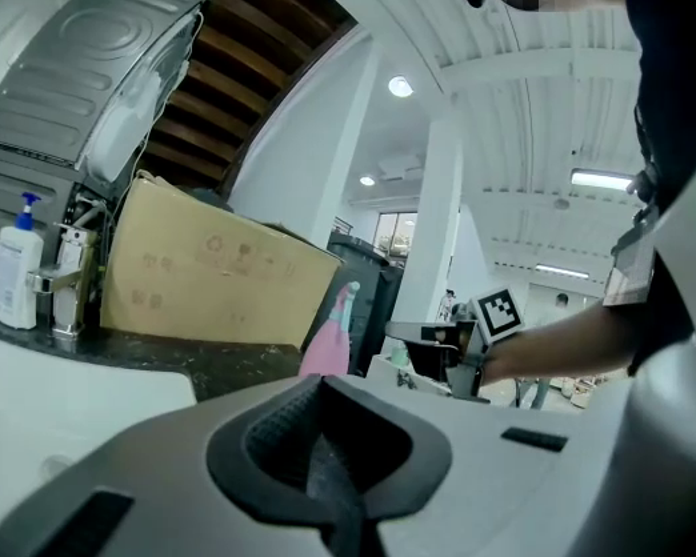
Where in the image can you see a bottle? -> (331,336)
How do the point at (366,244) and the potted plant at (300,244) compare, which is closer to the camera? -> No potted plant in view
